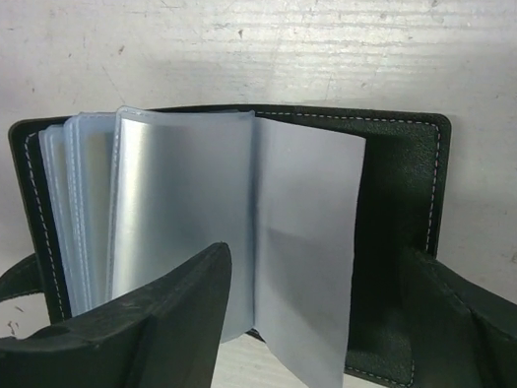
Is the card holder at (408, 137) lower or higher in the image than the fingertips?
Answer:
higher
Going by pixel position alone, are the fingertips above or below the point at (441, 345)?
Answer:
above
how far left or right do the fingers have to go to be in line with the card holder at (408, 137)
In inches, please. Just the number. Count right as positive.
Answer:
1.3
